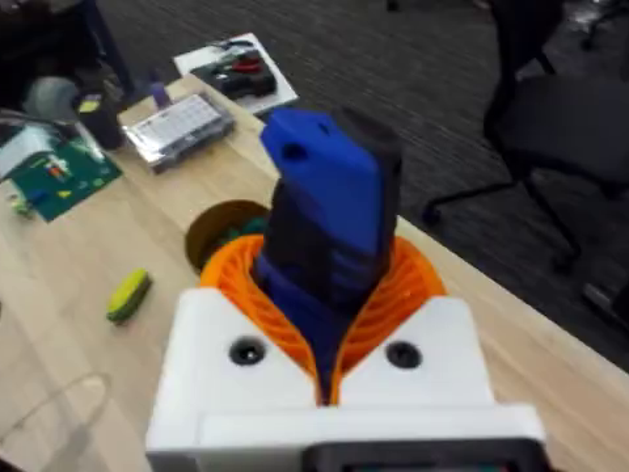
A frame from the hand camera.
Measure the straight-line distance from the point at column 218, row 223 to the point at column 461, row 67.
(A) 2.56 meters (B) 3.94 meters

A

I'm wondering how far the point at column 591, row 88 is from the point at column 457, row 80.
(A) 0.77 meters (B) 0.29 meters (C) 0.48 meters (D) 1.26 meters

D

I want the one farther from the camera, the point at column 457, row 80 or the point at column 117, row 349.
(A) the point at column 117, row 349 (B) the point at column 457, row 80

B

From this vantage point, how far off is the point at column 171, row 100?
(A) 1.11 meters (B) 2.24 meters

A

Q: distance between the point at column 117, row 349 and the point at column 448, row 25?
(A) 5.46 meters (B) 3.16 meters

B

